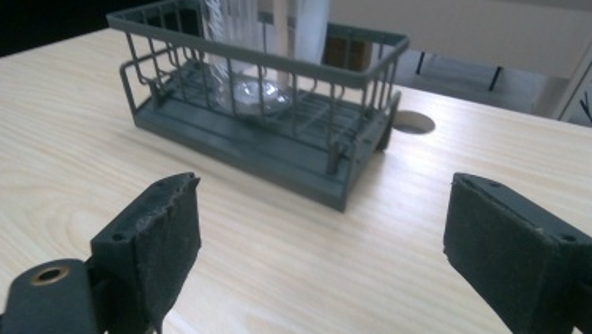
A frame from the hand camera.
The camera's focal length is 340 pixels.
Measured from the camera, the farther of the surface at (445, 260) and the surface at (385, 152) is the surface at (385, 152).
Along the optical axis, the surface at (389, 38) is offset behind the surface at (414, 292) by 57 millimeters.
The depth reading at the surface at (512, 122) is 368 millimeters.
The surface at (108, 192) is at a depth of 262 millimeters.
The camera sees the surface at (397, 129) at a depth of 348 millimeters.
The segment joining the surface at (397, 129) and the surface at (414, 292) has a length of 188 millimeters.
